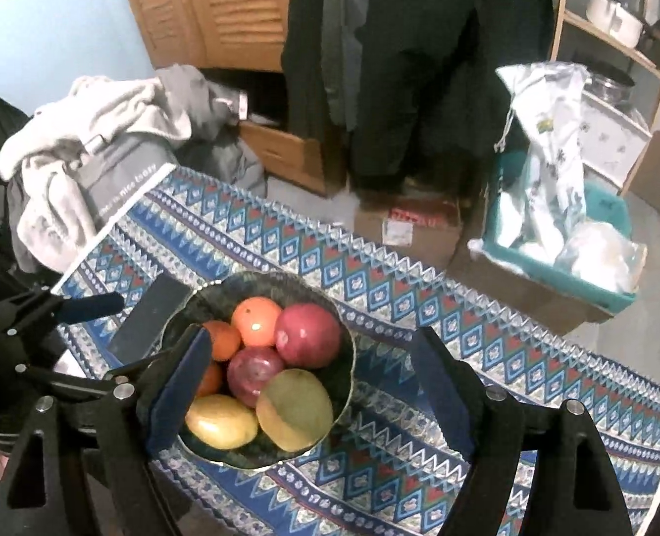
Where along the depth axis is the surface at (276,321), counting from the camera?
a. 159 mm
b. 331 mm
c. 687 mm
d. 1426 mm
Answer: b.
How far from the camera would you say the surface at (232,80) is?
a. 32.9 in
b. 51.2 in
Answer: a.
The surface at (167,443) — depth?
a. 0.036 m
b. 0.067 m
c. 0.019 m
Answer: b.
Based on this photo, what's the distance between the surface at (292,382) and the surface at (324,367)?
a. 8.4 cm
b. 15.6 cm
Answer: a.
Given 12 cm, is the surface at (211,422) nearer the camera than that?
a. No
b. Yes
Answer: a.
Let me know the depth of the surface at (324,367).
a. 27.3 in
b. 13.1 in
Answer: b.
